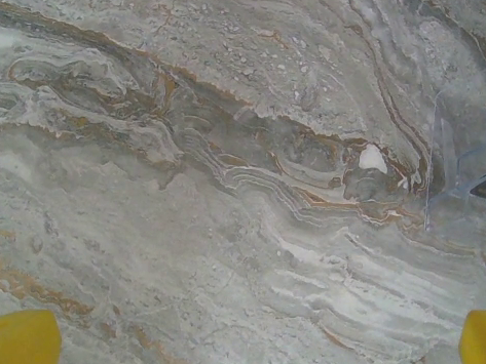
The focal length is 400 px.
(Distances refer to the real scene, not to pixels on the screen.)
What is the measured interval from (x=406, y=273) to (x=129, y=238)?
6.66 inches

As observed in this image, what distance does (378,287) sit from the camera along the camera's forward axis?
24.2 centimetres

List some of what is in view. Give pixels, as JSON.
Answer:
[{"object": "clear plastic stand", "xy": [464, 139]}]

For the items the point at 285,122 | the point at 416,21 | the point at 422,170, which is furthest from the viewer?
the point at 416,21

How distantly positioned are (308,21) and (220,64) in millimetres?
71

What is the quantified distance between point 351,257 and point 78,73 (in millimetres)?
183

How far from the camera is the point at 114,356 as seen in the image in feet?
0.618

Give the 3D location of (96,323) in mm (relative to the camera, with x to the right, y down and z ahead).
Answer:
(-68, 66, 189)

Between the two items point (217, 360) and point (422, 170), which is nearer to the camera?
point (217, 360)

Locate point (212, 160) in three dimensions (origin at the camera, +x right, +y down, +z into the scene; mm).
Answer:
(-16, -12, 221)

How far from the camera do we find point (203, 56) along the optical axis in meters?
0.231

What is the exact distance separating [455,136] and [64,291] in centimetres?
26.8

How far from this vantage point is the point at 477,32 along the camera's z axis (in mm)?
313

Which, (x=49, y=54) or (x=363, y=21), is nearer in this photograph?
(x=49, y=54)

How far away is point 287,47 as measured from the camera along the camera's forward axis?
25.0 cm

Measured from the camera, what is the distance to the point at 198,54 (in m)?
0.230

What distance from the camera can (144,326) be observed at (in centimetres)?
19.5

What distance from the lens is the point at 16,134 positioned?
0.629 feet
